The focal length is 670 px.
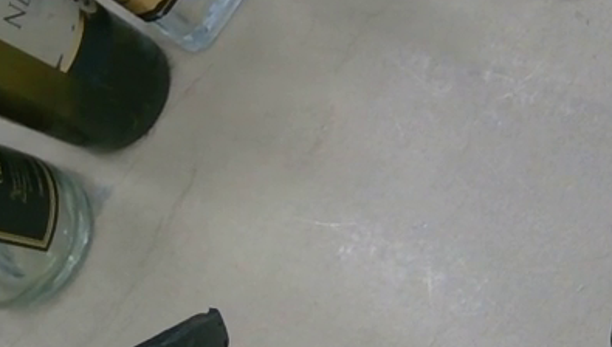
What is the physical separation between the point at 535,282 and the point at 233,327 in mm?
146

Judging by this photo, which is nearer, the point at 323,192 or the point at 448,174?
the point at 448,174

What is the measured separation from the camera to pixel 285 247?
333mm

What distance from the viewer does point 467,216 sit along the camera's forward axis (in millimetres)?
294

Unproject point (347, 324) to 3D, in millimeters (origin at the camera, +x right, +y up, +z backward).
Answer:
(20, -68, -307)

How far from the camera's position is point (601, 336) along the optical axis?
0.253m

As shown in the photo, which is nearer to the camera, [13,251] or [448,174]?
[448,174]

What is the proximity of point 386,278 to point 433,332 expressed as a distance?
3.3 centimetres

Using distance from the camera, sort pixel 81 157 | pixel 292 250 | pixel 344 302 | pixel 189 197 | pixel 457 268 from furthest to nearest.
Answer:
pixel 81 157 > pixel 189 197 > pixel 292 250 > pixel 344 302 > pixel 457 268

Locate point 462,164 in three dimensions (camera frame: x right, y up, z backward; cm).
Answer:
(7.2, 0.4, -30.1)

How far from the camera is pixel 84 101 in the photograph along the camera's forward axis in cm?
35.3

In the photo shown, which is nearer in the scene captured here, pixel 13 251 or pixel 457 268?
pixel 457 268

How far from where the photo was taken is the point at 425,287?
29.4cm

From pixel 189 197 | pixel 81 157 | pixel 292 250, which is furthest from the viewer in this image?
pixel 81 157

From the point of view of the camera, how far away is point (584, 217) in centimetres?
26.8

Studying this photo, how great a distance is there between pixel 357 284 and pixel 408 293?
25 mm

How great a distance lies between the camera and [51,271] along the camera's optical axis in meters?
0.369

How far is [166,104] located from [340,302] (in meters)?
0.157

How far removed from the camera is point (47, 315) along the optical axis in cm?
39.0

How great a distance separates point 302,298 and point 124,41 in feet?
0.525

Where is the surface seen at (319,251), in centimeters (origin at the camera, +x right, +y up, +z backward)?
(0.8, -3.7, -32.3)

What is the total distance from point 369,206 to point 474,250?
2.19 inches

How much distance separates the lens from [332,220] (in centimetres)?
32.5
